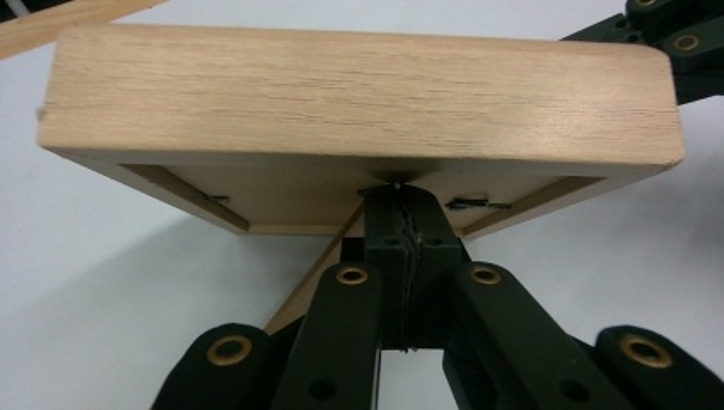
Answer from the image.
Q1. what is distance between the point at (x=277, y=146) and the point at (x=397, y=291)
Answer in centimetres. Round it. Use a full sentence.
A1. The direct distance between the point at (x=277, y=146) and the point at (x=397, y=291) works out to 4 centimetres.

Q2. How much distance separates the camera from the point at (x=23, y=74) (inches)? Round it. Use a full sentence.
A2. The distance from the camera to the point at (x=23, y=74) is 10 inches.

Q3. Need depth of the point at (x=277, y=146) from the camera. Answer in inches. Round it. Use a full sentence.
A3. The camera sees the point at (x=277, y=146) at a depth of 3 inches.

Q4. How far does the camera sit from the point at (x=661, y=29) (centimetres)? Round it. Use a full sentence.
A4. The distance between the lens and the point at (x=661, y=29) is 12 centimetres.

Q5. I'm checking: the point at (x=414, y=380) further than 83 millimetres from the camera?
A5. yep

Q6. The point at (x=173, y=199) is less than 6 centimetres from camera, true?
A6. nope

